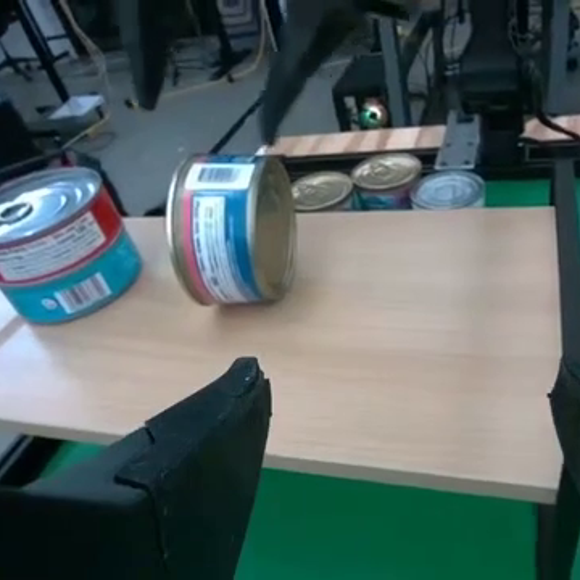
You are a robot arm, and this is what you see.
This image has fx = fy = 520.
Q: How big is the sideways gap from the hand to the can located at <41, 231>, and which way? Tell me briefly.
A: That's 19.3 cm to the left.
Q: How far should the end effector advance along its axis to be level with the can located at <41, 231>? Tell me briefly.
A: Around 19.0 cm forward.
